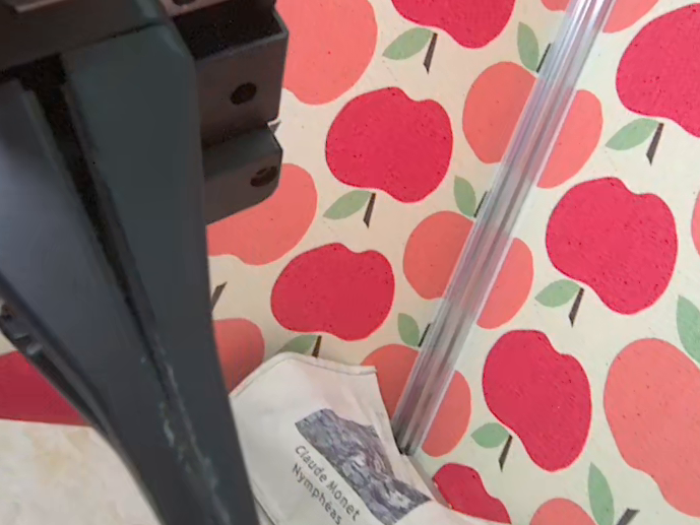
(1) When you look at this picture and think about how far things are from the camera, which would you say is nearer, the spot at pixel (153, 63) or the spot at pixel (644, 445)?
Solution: The nearer to the camera, of the spot at pixel (153, 63) and the spot at pixel (644, 445), is the spot at pixel (153, 63).
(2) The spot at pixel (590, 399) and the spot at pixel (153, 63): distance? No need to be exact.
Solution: The direct distance between the spot at pixel (590, 399) and the spot at pixel (153, 63) works out to 80 cm.
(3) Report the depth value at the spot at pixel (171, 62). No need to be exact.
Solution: From the lens, the spot at pixel (171, 62) is about 11 cm away.
